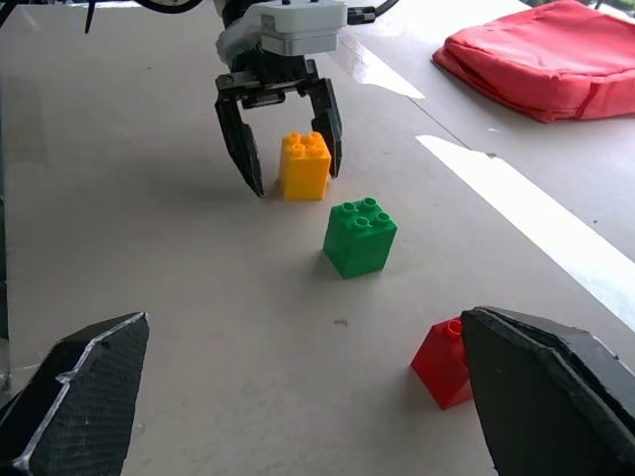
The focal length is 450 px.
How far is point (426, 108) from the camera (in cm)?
46.1
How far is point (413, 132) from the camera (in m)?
0.423
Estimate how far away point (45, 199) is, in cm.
32.0
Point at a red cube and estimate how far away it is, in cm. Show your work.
Pixel: (444, 364)
Edges: (433, 325), (445, 409)
Apparent size = √((445 - 433)² + (409 - 325)²) = 85 px
Actual size ≈ 4.3 cm
Depth = focal length × actual size / apparent size = 450 × 4.3 / 85 = 22.8 cm
